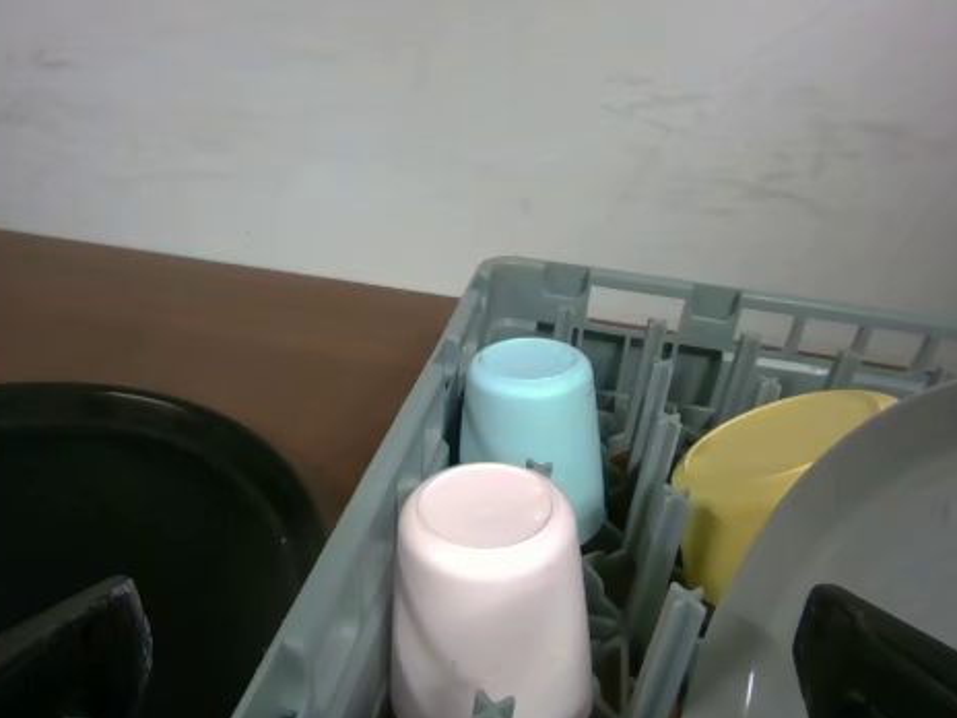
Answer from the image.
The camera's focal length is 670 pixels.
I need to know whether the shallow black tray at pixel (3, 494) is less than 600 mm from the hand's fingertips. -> yes
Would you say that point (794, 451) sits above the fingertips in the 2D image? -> Yes.
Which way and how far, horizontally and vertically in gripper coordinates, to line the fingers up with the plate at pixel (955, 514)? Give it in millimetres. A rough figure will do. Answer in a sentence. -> Aligning the claw with the plate at pixel (955, 514) in the gripper frame takes 143 mm right and 47 mm down.
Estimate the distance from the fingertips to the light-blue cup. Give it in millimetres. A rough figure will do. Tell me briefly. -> 195 mm from the fingertips.
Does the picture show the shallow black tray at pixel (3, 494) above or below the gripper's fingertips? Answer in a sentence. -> The shallow black tray at pixel (3, 494) appears above the gripper's fingertips in the picture.
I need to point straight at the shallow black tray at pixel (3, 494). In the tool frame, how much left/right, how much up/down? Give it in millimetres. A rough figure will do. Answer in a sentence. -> It's 245 mm left and 134 mm down in the gripper's frame.
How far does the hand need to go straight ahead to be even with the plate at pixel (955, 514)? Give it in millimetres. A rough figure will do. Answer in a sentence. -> That'd be 87 mm.
